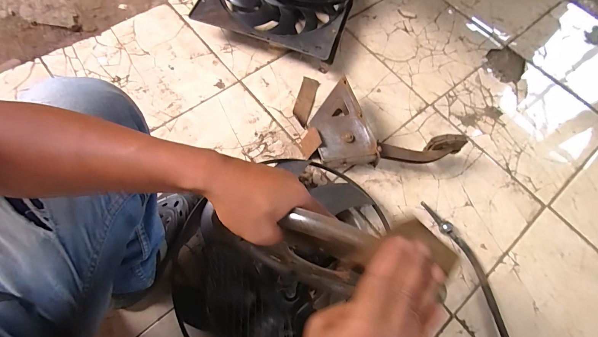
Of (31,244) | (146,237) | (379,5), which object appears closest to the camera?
(31,244)

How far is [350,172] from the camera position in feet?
2.550

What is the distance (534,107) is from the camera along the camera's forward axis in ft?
2.869

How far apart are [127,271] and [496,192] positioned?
0.854 metres

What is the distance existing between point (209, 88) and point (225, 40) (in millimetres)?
177

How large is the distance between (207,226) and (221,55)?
51.1 centimetres

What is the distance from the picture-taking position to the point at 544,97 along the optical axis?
2.914ft

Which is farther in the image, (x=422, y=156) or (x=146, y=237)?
(x=422, y=156)

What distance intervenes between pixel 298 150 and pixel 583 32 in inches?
40.26

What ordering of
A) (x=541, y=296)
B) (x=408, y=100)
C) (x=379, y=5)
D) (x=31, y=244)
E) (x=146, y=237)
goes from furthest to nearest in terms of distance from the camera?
1. (x=379, y=5)
2. (x=408, y=100)
3. (x=541, y=296)
4. (x=146, y=237)
5. (x=31, y=244)

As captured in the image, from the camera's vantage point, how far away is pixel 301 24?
3.114 feet

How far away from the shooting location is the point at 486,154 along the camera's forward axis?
81.7 cm

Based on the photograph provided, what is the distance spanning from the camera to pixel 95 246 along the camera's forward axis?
34.1cm

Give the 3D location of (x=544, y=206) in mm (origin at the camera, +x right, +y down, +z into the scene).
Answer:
(626, 97, 760)

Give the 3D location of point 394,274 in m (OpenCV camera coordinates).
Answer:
(0.081, 0.090, 0.253)

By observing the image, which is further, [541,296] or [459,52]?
[459,52]

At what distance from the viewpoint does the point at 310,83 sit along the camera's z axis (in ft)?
2.841

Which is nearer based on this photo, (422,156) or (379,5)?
(422,156)

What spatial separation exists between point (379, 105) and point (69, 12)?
0.917m

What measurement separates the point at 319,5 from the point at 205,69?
1.304 feet

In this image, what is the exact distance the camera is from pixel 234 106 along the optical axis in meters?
0.830

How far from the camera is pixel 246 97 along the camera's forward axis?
0.842m

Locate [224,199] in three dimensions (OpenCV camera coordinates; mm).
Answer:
(-66, 28, 261)
